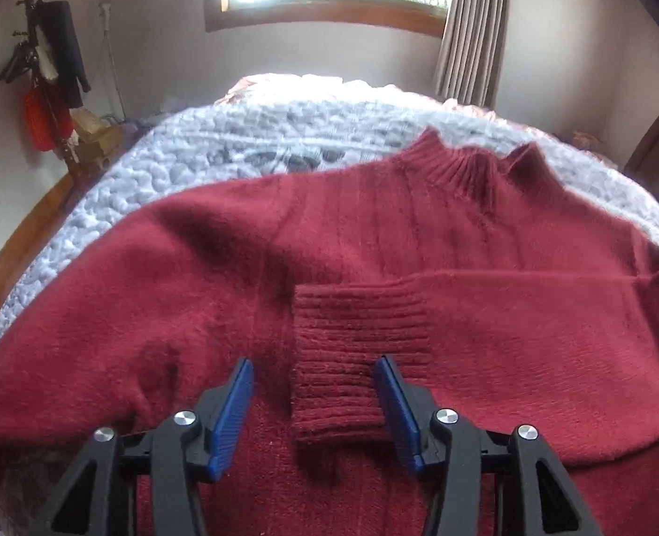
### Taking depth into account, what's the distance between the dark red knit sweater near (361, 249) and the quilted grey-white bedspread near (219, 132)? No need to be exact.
The distance from the dark red knit sweater near (361, 249) to the quilted grey-white bedspread near (219, 132) is 21 centimetres.

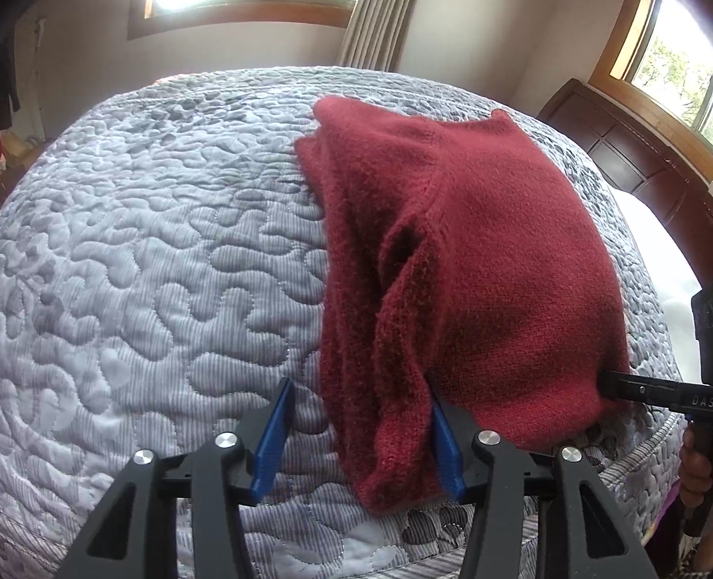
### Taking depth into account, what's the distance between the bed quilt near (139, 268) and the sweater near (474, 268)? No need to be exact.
The distance from the bed quilt near (139, 268) to the sweater near (474, 268) is 17 centimetres.

